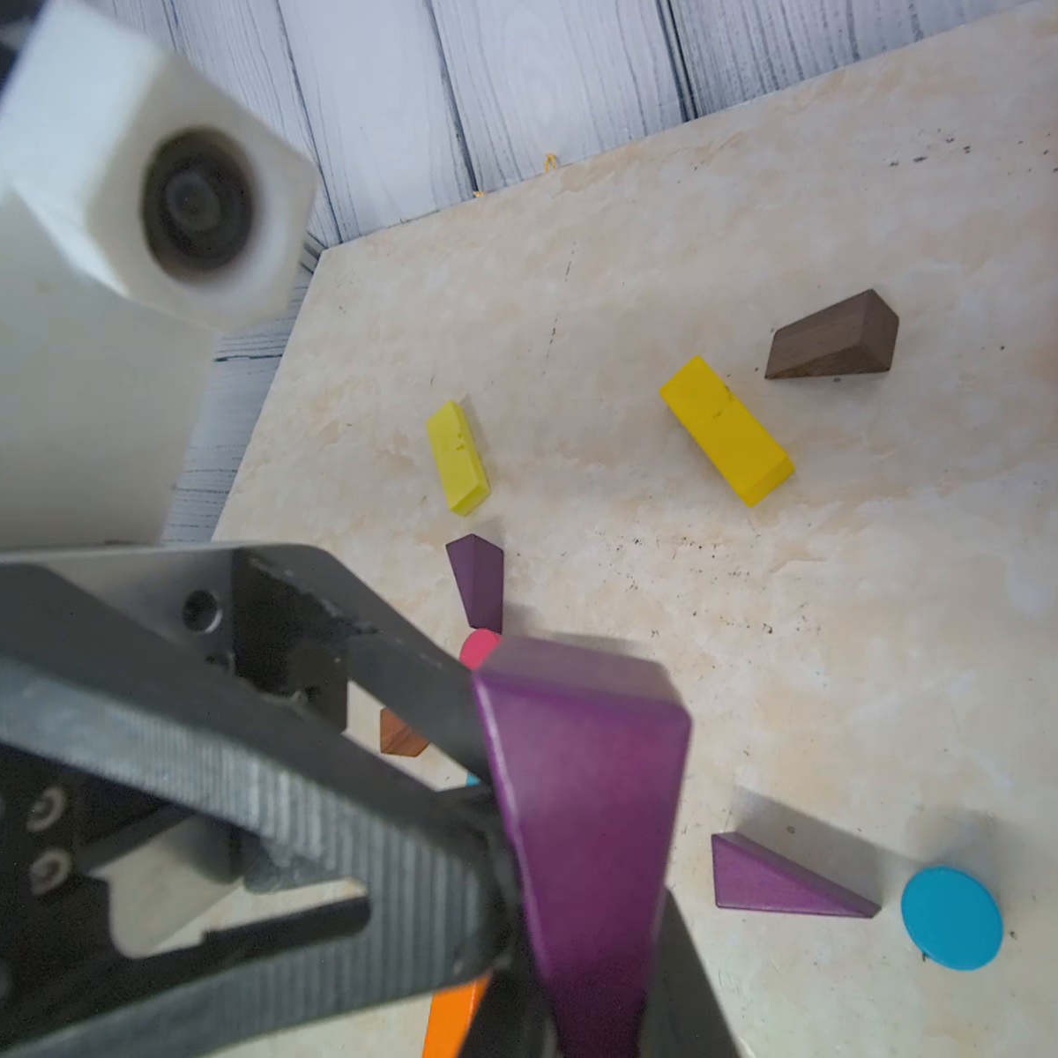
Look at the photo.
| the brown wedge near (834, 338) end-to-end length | 61 mm. |
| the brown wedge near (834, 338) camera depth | 294 mm. |
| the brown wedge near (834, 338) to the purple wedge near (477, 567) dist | 231 mm. |
